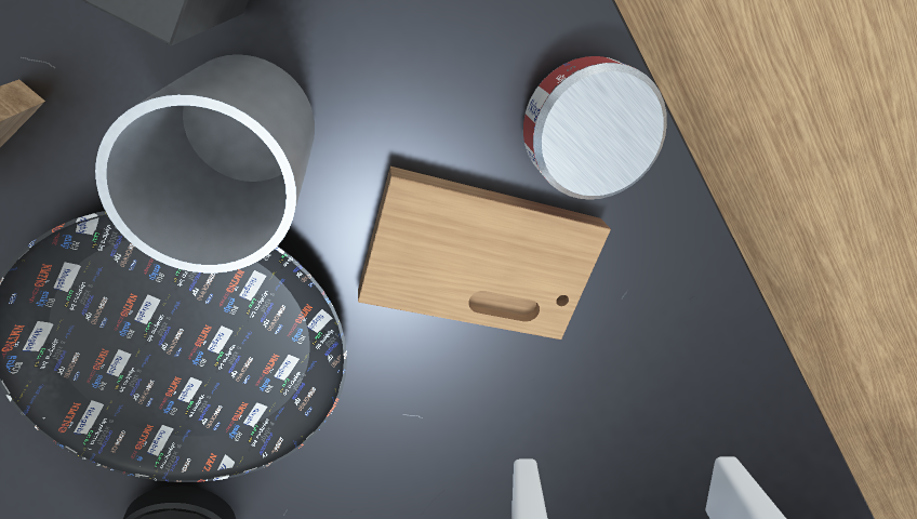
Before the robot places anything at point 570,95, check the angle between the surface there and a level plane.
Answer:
1 degree
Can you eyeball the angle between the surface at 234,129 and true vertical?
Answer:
90 degrees
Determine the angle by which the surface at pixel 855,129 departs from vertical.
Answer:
90 degrees
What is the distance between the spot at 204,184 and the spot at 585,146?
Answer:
0.23m
